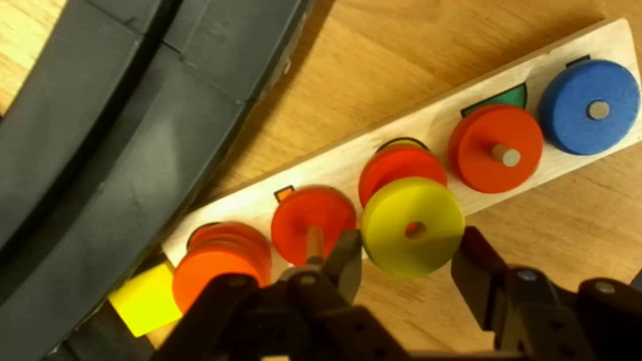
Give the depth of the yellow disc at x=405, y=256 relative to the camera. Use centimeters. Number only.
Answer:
15.5
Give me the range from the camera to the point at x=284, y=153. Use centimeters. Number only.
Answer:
20.0
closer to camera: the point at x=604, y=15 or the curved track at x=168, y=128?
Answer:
curved track at x=168, y=128
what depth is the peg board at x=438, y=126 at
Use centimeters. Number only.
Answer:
18.6
